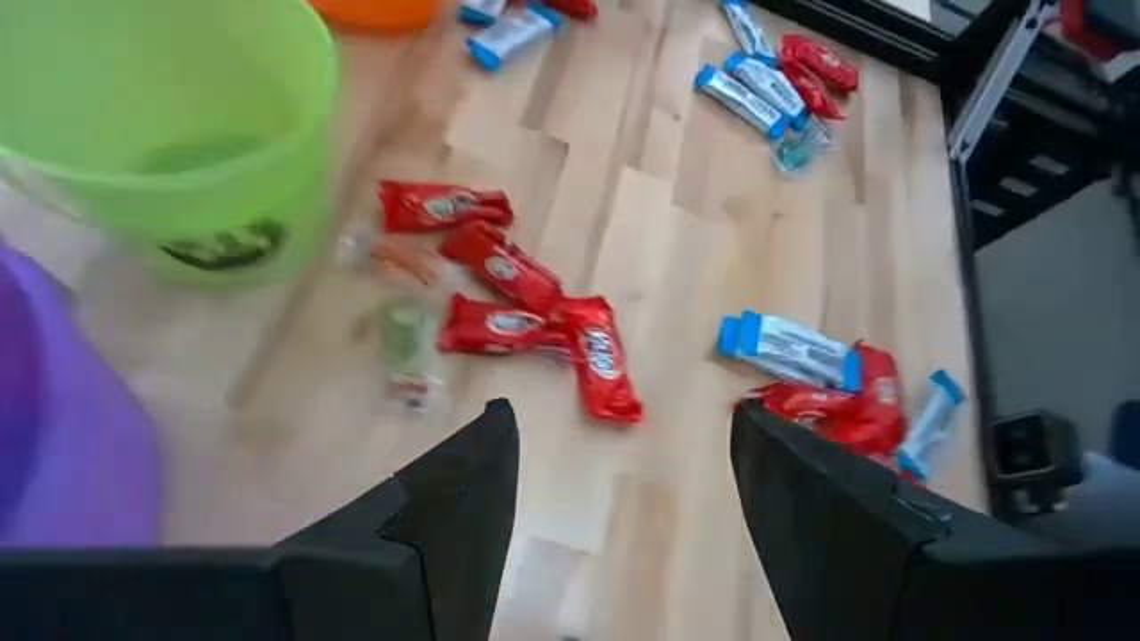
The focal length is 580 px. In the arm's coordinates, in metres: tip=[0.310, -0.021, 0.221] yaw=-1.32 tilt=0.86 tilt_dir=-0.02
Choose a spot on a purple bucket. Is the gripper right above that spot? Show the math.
Purple bucket: at (81, 465)
Going straight down, the gripper lands at: (467, 549)
Gap right in the image ≈ -0.133 m
Gap up in the image ≈ 0.007 m
Image right, in the arm's axes = (cos(yaw), sin(yaw)) = (cos(-1.32), sin(-1.32)) = (0.248, -0.969)
Image up, in the arm's axes = (-sin(yaw), cos(yaw)) = (0.969, 0.248)
Move = gap right × image right + gap up × image up = -0.133 × (0.248, -0.969) + 0.007 × (0.969, 0.248) = (-0.026, 0.131) m
New position = tip + move = (0.310, -0.021) + (-0.026, 0.131) = (0.284, 0.110) m
Distance to move = √((-0.026)² + 0.131²) = 0.134 m
Lined up (within 0.02 m)? 0.134 ≥ 0.02, so no
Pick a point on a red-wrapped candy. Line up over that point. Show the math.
Red-wrapped candy: at (611, 399)
Going straight down, the gripper lands at: (467, 549)
Gap right in the image ≈ 0.079 m
Gap up in the image ≈ 0.087 m
Image right, in the arm's axes = (cos(yaw), sin(yaw)) = (cos(-1.32), sin(-1.32)) = (0.248, -0.969)
Image up, in the arm's axes = (-sin(yaw), cos(yaw)) = (0.969, 0.248)
Move = gap right × image right + gap up × image up = 0.079 × (0.248, -0.969) + 0.087 × (0.969, 0.248) = (0.104, -0.055) m
New position = tip + move = (0.310, -0.021) + (0.104, -0.055) = (0.414, -0.076) m
Distance to move = √(0.104² + (-0.055)²) = 0.118 m
Lined up already (within 0.02 m)? 0.118 ≥ 0.02, so no
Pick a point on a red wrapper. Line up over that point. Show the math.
Red wrapper: at (424, 205)
Going straight down, the gripper lands at: (467, 549)
Gap right in the image ≈ -0.047 m
Gap up in the image ≈ 0.203 m
Image right, in the arm's axes = (cos(yaw), sin(yaw)) = (cos(-1.32), sin(-1.32)) = (0.248, -0.969)
Image up, in the arm's axes = (-sin(yaw), cos(yaw)) = (0.969, 0.248)
Move = gap right × image right + gap up × image up = -0.047 × (0.248, -0.969) + 0.203 × (0.969, 0.248) = (0.185, 0.096) m
New position = tip + move = (0.310, -0.021) + (0.185, 0.096) = (0.495, 0.075) m
Distance to move = √(0.185² + 0.096²) = 0.208 m
Lined up already (within 0.02 m)? 0.208 ≥ 0.02, so no
